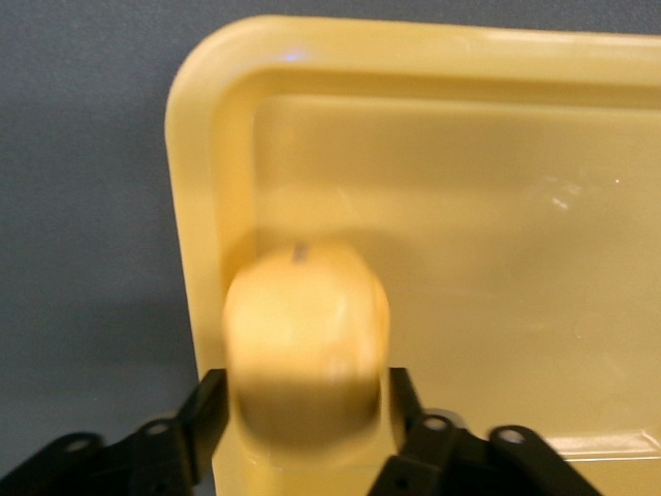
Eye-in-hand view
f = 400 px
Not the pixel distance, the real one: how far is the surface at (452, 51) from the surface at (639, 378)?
Roughly 21.4 cm.
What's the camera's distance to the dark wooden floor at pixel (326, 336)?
I can't see the dark wooden floor here.
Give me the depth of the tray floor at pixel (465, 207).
The tray floor at pixel (465, 207) sits about 17.5 cm away.
